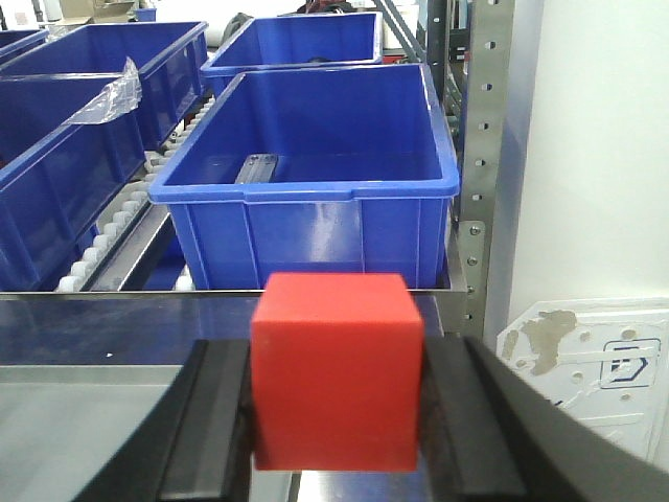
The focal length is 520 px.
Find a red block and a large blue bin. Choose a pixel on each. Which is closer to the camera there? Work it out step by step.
Red block: at (338, 337), depth ~ 9.5 cm
Large blue bin: at (361, 190), depth ~ 55.8 cm
Compare the depths: 9.5 < 55.8
Closer to the camera: red block
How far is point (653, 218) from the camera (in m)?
0.810
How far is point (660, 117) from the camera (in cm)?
74.5
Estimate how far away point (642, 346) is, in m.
0.896
